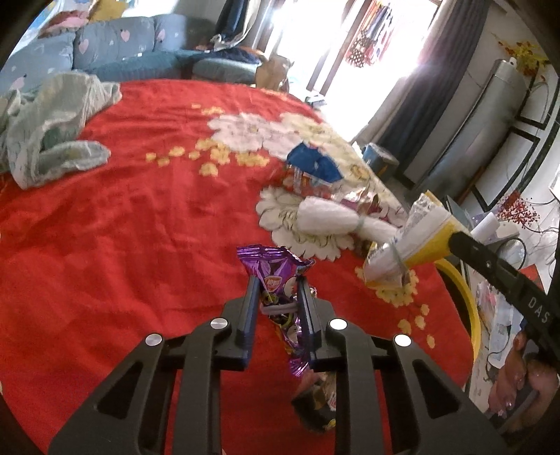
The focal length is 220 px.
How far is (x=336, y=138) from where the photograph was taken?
1.340 feet

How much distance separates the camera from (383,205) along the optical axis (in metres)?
0.295

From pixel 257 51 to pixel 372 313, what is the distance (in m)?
2.710

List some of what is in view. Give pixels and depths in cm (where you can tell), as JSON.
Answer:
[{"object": "red flowered blanket", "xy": [140, 228], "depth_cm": 15.1}, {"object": "dark green snack bag", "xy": [316, 406], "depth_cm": 9.2}, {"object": "crumpled pale green cloth", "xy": [53, 123]}, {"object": "purple snack wrapper", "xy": [271, 268], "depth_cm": 12.6}]

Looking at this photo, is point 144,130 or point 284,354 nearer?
point 284,354

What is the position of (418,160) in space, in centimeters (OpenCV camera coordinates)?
(136.9, -67.9, 170.8)

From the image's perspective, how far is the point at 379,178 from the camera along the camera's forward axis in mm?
1713

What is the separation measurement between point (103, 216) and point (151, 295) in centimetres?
8.8

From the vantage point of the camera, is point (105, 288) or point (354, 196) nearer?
point (105, 288)

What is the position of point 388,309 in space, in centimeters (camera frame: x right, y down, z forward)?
(10.8, 7.8, 18.1)

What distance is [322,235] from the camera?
0.690 feet

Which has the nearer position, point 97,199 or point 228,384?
point 228,384

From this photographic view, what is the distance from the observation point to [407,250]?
0.150 metres

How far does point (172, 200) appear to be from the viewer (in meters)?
0.181

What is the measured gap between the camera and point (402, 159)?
1764 millimetres

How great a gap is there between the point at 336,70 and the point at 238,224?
8.200ft

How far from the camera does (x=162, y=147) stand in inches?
8.80

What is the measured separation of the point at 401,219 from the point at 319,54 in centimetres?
247.5
